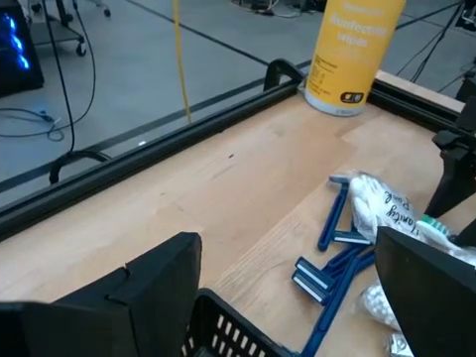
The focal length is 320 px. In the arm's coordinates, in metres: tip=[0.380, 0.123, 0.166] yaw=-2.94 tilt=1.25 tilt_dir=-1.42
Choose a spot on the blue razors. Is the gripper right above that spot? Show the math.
Blue razors: pixel (334, 262)
Going straight down, the gripper lands: below the picture
Gap right in the picture: about 0.087 m
Gap up in the picture: about 0.115 m
Picture right, in the arm's axes = (cos(yaw), sin(yaw)) = (cos(-2.94), sin(-2.94)) = (-0.980, -0.200)
Picture up, in the arm's axes = (-sin(yaw), cos(yaw)) = (0.200, -0.980)
Move = gap right * picture right + gap up * picture up = 0.087 * (-0.980, -0.200) + 0.115 * (0.200, -0.980) = (-0.062, -0.130) m
New position = tip + move = (0.380, 0.123) + (-0.062, -0.130) = (0.318, -0.007) m
Length of the move = sqrt((-0.062)^2 + (-0.130)^2) = 0.144 m
Lined up (within 0.02 m)? 0.144 >= 0.02, so no
